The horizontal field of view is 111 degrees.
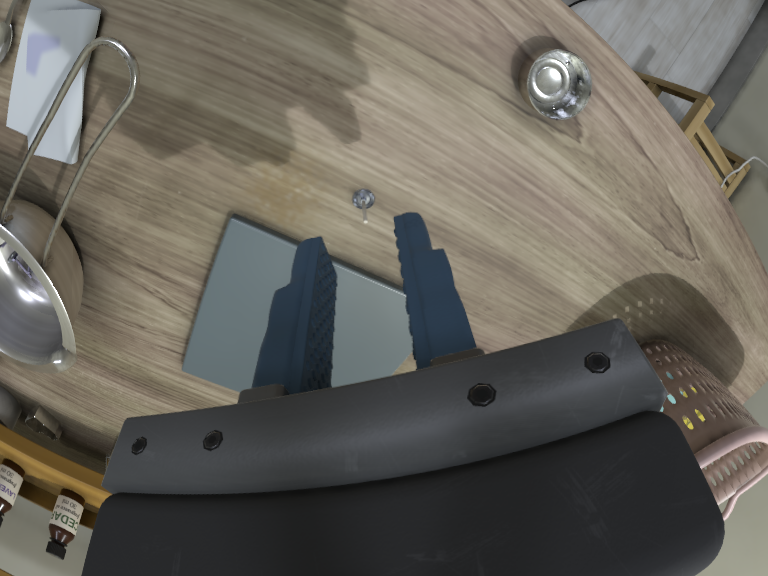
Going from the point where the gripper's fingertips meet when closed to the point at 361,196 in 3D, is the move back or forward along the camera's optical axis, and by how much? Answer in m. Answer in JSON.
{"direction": "forward", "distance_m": 0.062}

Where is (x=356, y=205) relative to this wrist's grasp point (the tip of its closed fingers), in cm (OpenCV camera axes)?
(-0.8, -3.0, 6.5)

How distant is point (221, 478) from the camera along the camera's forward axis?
60 mm

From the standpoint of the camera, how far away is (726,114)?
763mm

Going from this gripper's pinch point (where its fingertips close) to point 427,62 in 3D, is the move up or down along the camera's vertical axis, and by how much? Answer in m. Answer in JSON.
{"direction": "up", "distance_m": 0.096}

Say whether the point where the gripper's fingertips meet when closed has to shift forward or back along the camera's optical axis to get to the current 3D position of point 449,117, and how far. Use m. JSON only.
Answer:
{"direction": "forward", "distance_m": 0.039}

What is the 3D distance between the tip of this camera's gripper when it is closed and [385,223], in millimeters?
78

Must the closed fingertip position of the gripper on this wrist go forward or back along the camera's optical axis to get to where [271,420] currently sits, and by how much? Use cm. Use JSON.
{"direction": "back", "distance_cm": 8.5}

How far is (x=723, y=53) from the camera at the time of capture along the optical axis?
739mm

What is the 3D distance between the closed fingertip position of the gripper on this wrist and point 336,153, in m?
0.07

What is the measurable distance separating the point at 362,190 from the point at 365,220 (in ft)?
0.08

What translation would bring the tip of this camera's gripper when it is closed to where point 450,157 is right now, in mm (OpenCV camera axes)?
(44, -55, 52)

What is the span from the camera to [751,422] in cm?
22.8

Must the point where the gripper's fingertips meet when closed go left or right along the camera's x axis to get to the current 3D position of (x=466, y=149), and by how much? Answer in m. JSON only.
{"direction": "right", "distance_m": 0.053}

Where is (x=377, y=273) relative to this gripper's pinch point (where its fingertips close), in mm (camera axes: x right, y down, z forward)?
(4, 7, 95)

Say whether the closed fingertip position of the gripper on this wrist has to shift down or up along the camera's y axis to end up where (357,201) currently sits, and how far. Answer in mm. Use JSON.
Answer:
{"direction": "up", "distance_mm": 32}

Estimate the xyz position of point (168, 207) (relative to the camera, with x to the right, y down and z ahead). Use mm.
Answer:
(-129, -48, 210)

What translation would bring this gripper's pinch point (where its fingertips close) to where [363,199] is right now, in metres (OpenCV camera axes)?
(-0.003, -0.032, 0.060)
